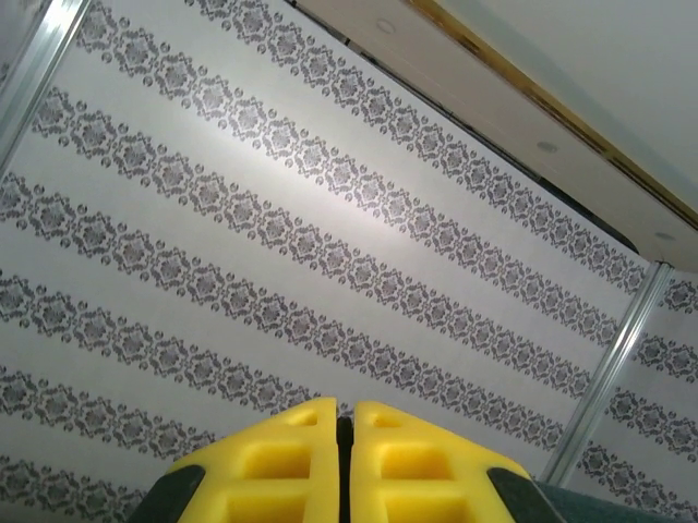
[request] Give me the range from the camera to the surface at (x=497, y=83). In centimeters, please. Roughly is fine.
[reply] 251 centimeters
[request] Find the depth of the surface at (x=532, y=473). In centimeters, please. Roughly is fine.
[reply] 97 centimeters
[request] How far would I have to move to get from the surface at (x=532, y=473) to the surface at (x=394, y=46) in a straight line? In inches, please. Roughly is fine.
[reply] 98 inches
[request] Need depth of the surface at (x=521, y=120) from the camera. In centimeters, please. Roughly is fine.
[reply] 277 centimeters
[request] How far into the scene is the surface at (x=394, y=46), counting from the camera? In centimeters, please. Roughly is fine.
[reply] 264 centimeters
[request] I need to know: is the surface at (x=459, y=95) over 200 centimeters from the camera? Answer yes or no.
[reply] yes
